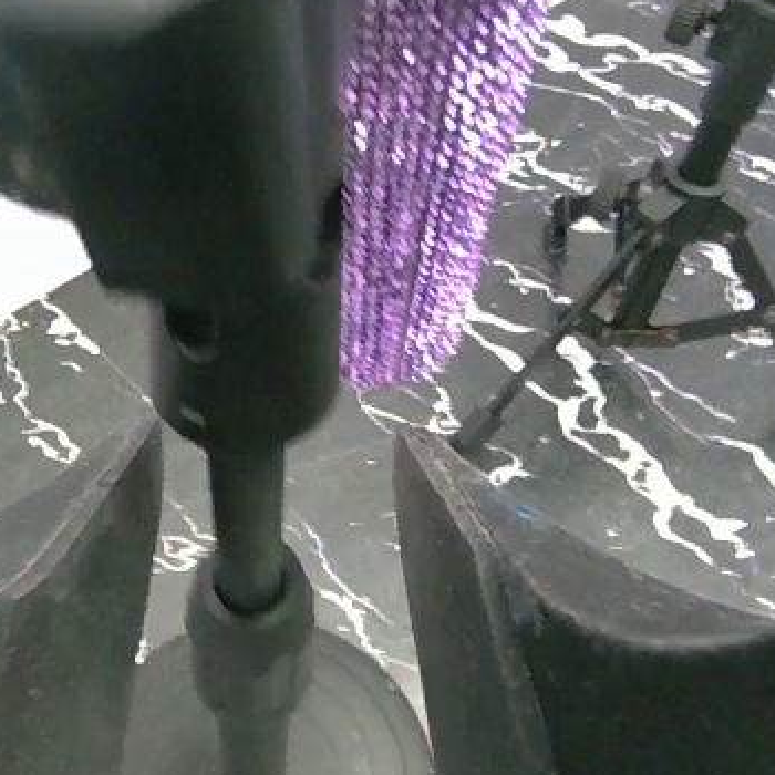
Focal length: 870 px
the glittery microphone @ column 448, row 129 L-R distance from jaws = right: 22 mm
